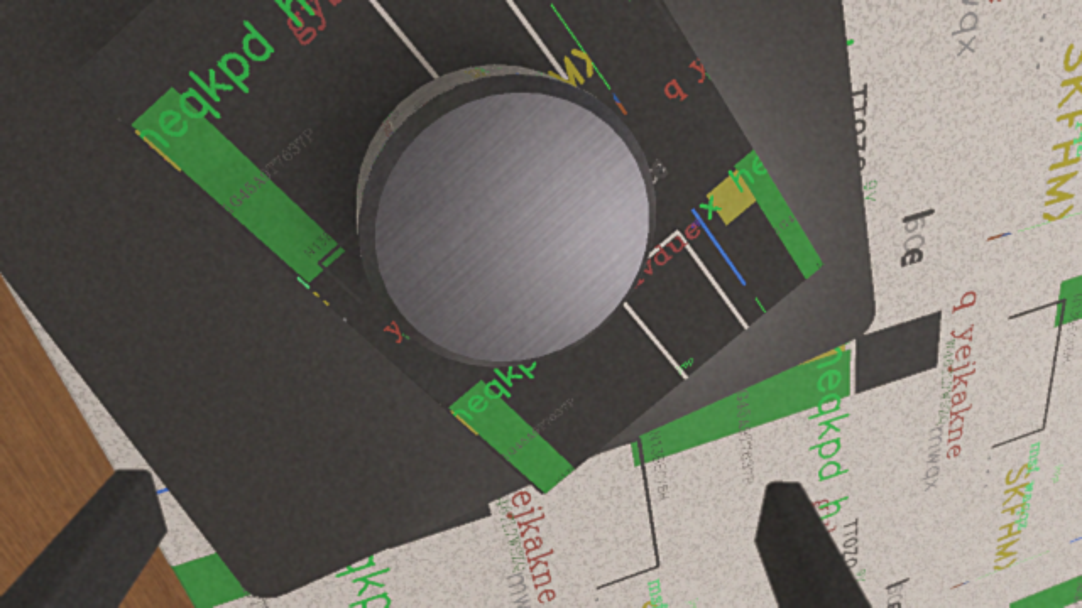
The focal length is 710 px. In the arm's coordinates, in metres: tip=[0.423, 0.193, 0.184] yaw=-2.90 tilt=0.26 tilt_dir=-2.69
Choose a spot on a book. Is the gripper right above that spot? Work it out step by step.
Book: pixel (315, 117)
Spot straight below the gripper: (404, 269)
Offset right in the image: about -0.020 m
Offset up in the image: about 0.035 m
Image right, in the arm's axes = (cos(yaw), sin(yaw)) = (cos(-2.90), sin(-2.90)) = (-0.971, -0.239)
Image up, in the arm's axes = (-sin(yaw), cos(yaw)) = (0.239, -0.971)
Move = offset right * image right + offset up * image up = -0.020 * (-0.971, -0.239) + 0.035 * (0.239, -0.971) = (0.028, -0.029) m
New position = tip + move = (0.423, 0.193) + (0.028, -0.029) = (0.451, 0.164) m
Distance to move = sqrt(0.028^2 + (-0.029)^2) = 0.040 m
Lined up (within 0.02 m)? 0.040 >= 0.02, so no
